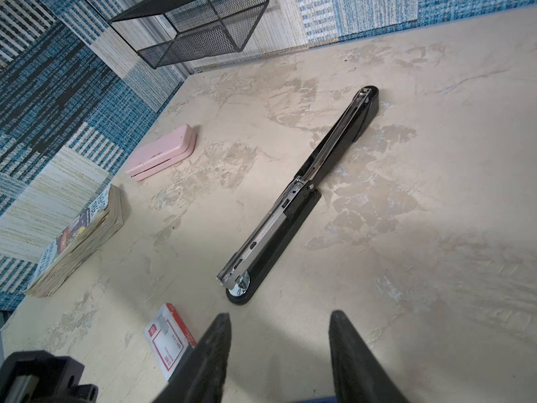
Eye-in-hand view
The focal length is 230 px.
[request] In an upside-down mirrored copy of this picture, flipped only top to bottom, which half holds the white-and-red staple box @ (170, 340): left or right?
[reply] Left.
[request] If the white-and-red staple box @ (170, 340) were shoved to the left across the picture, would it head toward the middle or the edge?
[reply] The edge.
